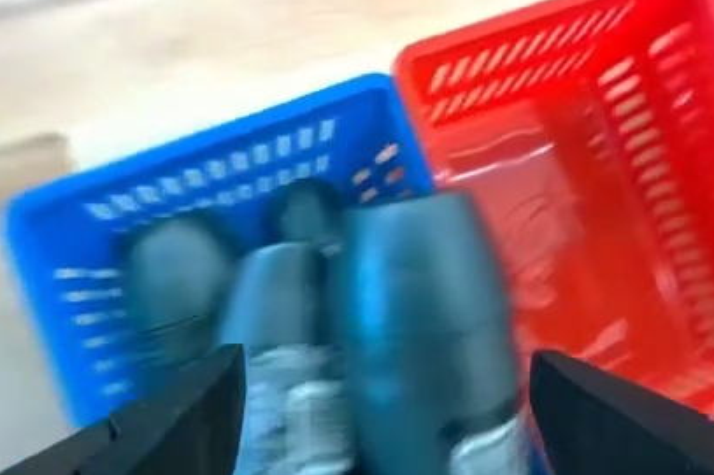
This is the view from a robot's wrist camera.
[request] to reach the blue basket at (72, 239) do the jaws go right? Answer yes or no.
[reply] No.
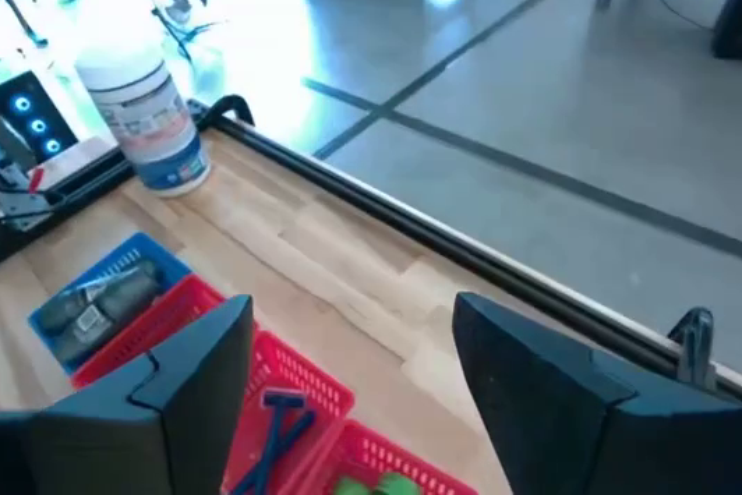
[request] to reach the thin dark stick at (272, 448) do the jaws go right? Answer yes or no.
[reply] No.
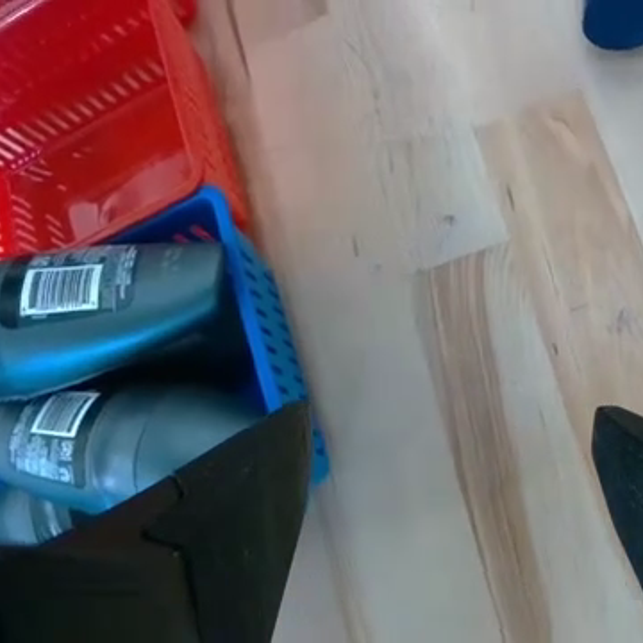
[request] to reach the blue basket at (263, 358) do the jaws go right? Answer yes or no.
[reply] No.
